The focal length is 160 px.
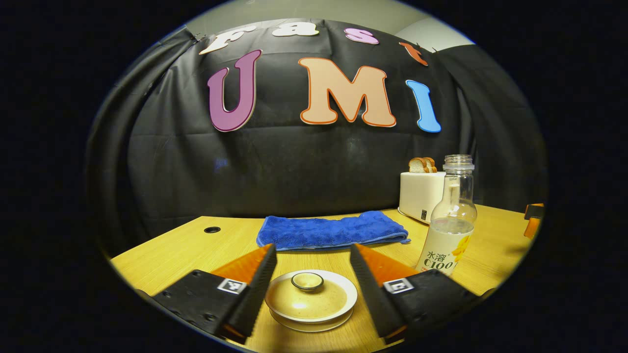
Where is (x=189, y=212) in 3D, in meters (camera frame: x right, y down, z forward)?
(-0.505, 0.147, 0.477)

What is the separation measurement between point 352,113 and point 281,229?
447 mm

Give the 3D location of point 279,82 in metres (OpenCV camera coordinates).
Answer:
(-0.119, -0.385, 0.437)

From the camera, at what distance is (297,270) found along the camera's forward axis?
0.734 feet

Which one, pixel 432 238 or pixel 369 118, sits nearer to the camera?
pixel 432 238

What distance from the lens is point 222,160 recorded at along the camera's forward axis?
1.550 feet

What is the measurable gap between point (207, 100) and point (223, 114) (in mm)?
142

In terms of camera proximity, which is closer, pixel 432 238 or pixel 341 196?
pixel 432 238

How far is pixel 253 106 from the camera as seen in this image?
0.38m

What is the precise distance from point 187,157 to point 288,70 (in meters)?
0.53

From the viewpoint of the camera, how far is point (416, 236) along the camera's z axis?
11.84 inches

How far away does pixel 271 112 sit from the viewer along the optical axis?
1.491 feet

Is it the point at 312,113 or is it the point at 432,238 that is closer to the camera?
the point at 432,238

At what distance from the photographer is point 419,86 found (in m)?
0.47

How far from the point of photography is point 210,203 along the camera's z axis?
49.1cm

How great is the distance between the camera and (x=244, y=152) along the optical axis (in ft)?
1.56

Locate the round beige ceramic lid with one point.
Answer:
(310,295)

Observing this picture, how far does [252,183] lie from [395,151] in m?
0.51
